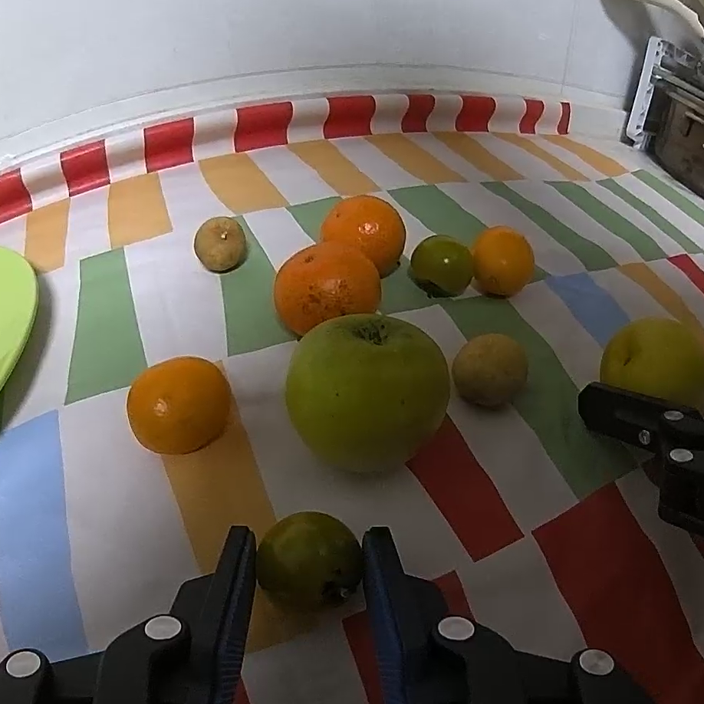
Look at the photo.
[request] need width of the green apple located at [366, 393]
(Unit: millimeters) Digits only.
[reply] 48
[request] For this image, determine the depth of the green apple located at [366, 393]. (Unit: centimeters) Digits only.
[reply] 12.4
